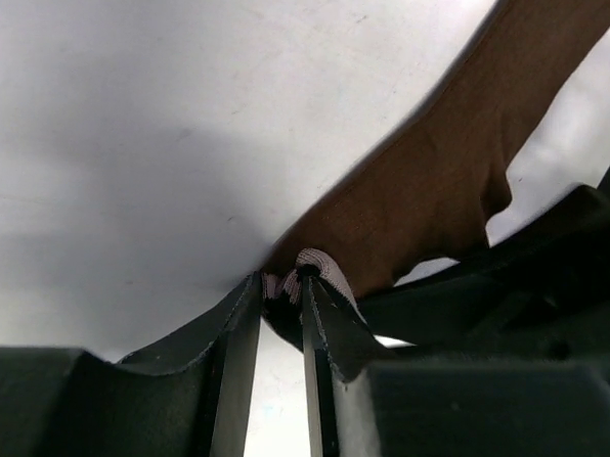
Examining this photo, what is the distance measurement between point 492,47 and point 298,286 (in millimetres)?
118

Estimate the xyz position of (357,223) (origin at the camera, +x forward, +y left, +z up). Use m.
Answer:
(0.162, -0.021, 0.002)

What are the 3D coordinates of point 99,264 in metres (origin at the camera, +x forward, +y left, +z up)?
(0.109, 0.057, -0.010)

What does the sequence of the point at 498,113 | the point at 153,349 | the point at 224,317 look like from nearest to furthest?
the point at 153,349
the point at 224,317
the point at 498,113

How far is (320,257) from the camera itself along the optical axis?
155 millimetres

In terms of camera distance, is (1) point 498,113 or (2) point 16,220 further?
(1) point 498,113

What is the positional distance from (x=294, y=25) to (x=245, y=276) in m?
0.084

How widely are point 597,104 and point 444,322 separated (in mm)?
175

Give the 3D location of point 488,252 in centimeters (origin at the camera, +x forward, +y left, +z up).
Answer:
(18.6, -8.5, -1.1)

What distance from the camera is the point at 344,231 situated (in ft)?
0.525

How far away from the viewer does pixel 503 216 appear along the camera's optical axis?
0.838ft

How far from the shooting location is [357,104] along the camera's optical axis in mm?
133

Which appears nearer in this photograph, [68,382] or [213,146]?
[68,382]

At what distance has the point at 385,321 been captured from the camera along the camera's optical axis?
0.623ft

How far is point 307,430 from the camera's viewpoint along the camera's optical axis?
0.181 ft

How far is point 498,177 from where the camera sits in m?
0.204

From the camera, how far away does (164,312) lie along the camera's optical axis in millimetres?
132

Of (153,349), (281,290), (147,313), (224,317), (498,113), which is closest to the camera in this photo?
(153,349)

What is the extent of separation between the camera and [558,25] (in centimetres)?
17.1

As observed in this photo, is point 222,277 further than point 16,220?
Yes

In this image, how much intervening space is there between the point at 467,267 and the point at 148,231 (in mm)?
139

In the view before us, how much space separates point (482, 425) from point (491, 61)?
16.3 cm

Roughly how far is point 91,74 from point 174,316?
82mm
